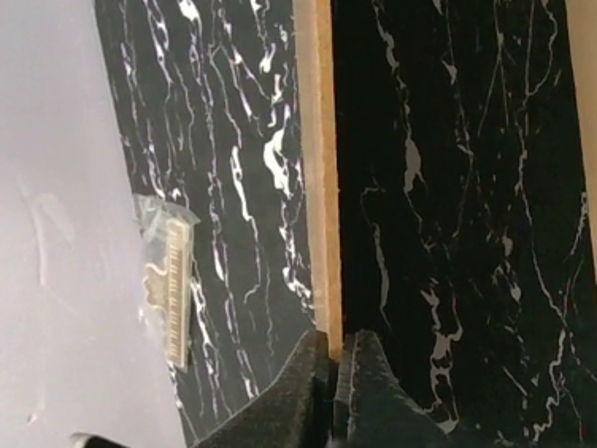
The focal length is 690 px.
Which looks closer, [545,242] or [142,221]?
[545,242]

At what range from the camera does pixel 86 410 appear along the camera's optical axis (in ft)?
2.20

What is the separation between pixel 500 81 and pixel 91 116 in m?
0.48

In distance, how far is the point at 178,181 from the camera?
57.8 centimetres

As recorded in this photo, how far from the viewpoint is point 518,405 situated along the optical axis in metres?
0.32

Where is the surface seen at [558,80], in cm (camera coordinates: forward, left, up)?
(26.7, -10.3, 5.7)

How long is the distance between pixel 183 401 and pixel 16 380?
0.15 metres

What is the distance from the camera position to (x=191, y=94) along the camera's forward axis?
52.9 centimetres

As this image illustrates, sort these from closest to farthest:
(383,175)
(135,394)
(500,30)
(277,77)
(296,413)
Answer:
(296,413)
(500,30)
(383,175)
(277,77)
(135,394)

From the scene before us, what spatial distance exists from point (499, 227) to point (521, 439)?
0.343 feet

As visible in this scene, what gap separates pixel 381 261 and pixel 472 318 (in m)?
0.07

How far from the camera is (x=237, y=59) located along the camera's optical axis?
0.47 meters

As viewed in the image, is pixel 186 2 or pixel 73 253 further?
pixel 73 253

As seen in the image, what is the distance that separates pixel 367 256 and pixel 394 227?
3.2 cm

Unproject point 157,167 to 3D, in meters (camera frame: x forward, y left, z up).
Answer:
(0.604, 0.117, 0.047)

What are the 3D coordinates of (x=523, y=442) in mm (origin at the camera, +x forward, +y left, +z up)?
(318, -109, -106)

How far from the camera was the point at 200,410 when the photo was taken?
2.111 ft

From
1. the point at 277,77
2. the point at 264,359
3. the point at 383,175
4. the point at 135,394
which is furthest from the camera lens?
the point at 135,394

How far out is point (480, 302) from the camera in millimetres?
325

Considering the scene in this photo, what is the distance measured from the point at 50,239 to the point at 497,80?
1.587ft

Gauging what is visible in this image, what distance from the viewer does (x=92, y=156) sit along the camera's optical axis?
677mm

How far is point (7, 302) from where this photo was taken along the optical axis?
63.5 cm

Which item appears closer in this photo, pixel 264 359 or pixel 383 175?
pixel 383 175
